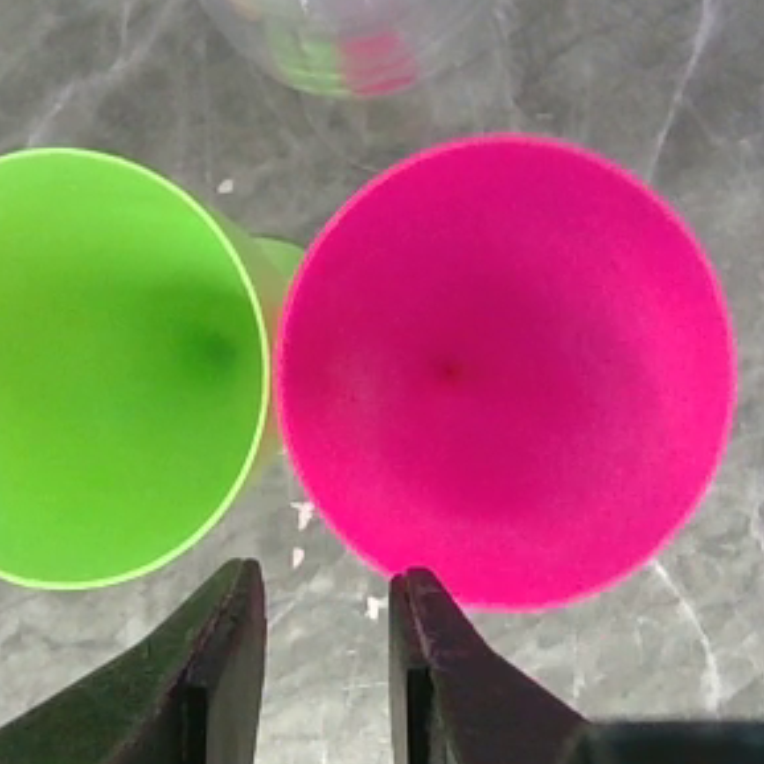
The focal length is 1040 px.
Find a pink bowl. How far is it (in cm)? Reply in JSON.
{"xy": [508, 344], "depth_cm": 21.2}
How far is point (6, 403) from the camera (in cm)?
24.0
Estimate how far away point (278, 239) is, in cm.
35.2
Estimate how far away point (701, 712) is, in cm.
35.7
